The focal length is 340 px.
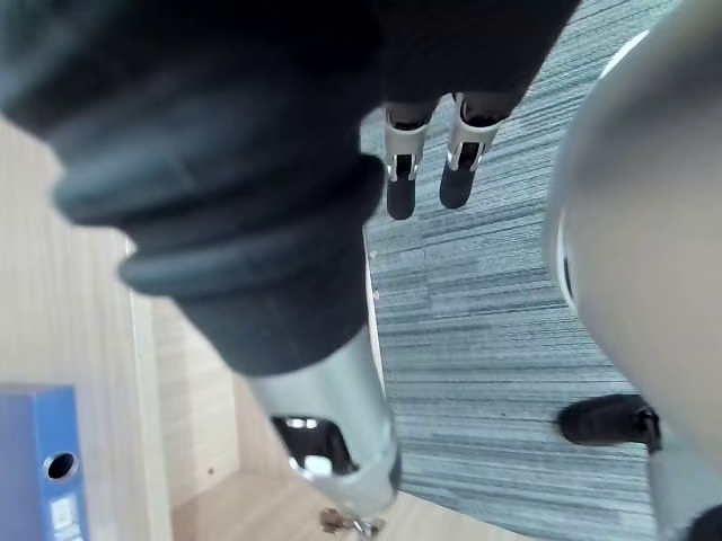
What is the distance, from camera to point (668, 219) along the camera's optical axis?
9.5cm

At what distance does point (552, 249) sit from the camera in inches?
6.21

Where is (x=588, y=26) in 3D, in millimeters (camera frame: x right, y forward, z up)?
(356, 505, 385)

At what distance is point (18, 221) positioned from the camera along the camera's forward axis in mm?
403

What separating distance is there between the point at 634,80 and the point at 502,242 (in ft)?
1.615

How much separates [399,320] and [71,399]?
1.624 ft

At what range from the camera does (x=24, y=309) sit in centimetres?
40.1

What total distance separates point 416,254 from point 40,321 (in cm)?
54.9

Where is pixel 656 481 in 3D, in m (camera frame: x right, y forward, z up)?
(0.324, 0.356, -0.212)

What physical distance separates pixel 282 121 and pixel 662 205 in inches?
4.38

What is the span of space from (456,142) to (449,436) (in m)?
0.593

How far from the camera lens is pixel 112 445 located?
30.9cm

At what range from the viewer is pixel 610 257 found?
115mm

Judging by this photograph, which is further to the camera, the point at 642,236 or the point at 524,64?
the point at 642,236

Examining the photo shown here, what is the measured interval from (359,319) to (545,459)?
645 millimetres

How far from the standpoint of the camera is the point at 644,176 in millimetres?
100

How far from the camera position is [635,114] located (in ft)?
0.339

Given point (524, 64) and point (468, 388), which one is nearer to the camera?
point (524, 64)

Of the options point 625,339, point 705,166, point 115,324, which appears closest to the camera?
point 705,166

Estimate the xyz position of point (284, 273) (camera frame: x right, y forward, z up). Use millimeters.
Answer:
(-9, 48, 1)

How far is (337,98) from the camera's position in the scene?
0.043 meters

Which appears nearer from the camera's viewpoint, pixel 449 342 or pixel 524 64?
pixel 524 64

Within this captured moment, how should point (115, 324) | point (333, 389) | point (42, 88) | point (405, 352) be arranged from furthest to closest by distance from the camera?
1. point (405, 352)
2. point (115, 324)
3. point (333, 389)
4. point (42, 88)
